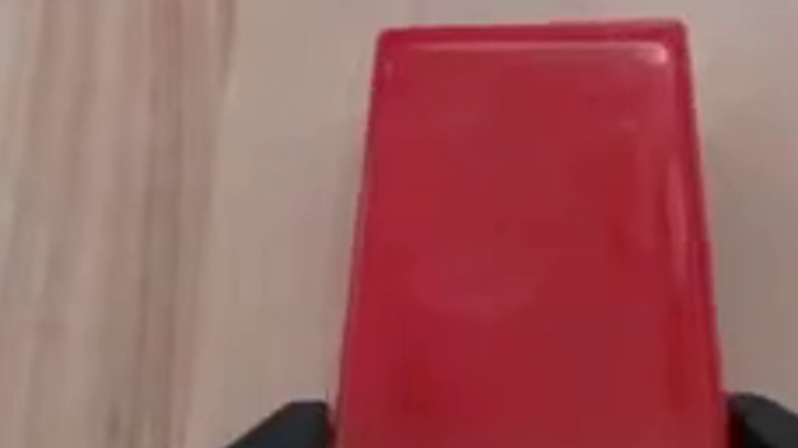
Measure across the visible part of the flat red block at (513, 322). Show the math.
Physical size ≈ 3.2 cm
Edges: (348, 322), (712, 322)
Size in the image = 712 - 348 = 364 px
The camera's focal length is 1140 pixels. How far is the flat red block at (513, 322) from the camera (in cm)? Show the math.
Distance from the camera = focal length · physical size / size in the image = 1140 · 3.2 / 364 = 10.0 cm
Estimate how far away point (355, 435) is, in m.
0.095
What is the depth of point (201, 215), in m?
0.128
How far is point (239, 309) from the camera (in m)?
0.120
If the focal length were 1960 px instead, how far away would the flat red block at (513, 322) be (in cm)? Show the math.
Distance from the camera = focal length · physical size / size in the image = 1960 · 3.2 / 364 = 17.2 cm
